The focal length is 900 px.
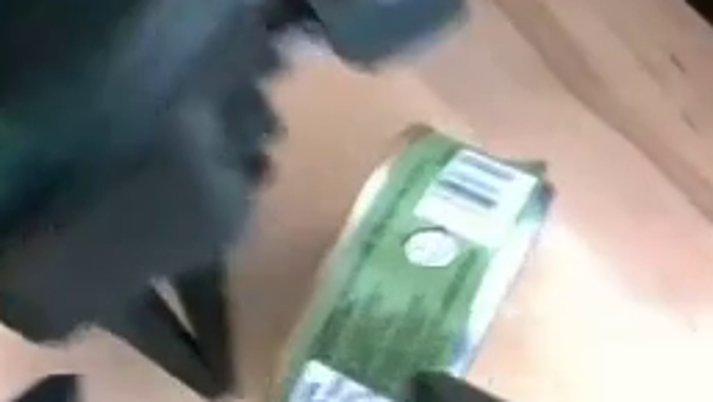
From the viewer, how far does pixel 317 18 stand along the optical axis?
19.7 cm

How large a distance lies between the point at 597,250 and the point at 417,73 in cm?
7.2

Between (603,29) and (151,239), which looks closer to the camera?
(151,239)

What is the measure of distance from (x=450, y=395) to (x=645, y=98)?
0.612 ft

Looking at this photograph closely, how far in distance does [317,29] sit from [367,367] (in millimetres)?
74

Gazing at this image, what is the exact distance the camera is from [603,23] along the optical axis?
274mm

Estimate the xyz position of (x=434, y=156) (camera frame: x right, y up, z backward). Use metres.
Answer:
(0.014, 0.009, -0.189)

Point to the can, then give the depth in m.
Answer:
[417, 311], 0.172 m

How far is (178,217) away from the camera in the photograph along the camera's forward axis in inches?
5.56

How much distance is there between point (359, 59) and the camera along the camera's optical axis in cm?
20.0

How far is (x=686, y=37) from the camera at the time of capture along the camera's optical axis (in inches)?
10.63

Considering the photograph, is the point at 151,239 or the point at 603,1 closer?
the point at 151,239

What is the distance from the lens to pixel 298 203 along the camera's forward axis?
0.898ft

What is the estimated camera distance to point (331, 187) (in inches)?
10.76

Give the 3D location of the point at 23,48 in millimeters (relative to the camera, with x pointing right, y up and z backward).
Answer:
(-57, 26, -148)

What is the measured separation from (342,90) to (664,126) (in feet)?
0.289

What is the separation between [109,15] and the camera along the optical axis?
14.6 cm
